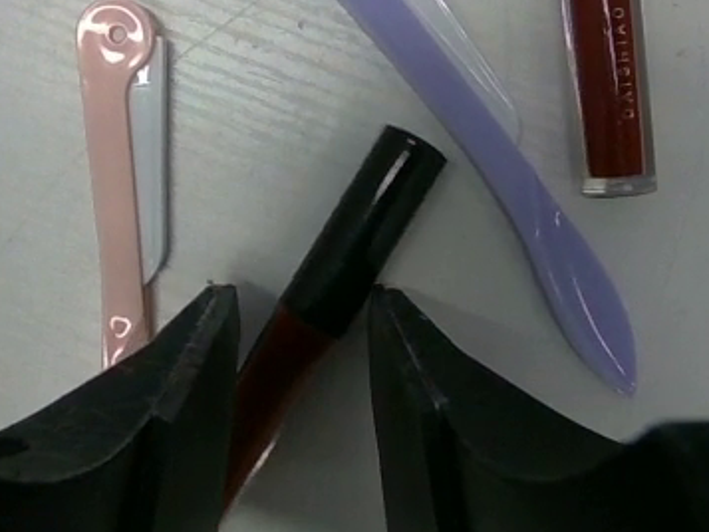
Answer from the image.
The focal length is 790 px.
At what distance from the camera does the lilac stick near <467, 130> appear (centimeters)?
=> 14.6 cm.
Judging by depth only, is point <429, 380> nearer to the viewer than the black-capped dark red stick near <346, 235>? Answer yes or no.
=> yes
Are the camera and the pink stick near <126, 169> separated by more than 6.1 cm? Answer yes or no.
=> yes
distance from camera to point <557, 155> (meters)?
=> Somewhere near 0.147 m.
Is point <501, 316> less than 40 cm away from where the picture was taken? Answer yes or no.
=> yes
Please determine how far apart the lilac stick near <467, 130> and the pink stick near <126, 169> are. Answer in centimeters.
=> ~6.5 cm
